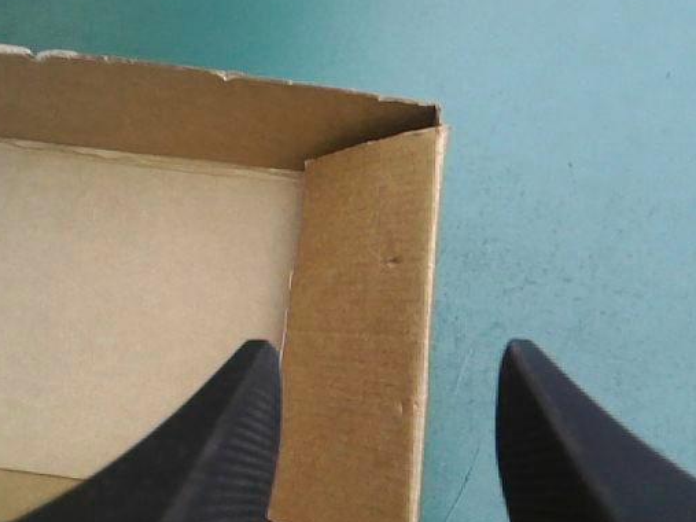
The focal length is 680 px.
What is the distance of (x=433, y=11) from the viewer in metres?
0.412

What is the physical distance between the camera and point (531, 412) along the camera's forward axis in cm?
9.8

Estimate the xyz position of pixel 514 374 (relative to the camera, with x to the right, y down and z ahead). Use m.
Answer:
(0.026, 0.018, 0.108)

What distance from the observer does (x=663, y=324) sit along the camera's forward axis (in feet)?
1.224

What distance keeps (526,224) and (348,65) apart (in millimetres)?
144

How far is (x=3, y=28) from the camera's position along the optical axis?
415 mm

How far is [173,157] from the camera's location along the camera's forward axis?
341mm

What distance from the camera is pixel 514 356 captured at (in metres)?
0.111

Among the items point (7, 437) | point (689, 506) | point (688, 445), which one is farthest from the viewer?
point (688, 445)

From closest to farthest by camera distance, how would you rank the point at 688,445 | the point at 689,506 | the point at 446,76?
the point at 689,506, the point at 688,445, the point at 446,76

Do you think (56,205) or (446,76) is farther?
(446,76)

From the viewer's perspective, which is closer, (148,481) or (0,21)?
(148,481)

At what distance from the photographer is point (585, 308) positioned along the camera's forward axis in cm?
37.6

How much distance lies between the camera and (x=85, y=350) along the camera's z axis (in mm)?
323

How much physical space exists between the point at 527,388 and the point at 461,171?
0.303 m

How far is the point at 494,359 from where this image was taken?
372 mm

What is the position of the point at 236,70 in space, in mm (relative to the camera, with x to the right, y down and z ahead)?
(-67, -115, 407)

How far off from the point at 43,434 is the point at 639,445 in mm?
291

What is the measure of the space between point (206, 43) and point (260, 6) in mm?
41

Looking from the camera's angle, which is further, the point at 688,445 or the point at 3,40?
the point at 3,40

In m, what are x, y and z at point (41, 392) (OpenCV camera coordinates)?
(-0.137, 0.058, 0.319)

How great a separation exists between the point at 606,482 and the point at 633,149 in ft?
1.172
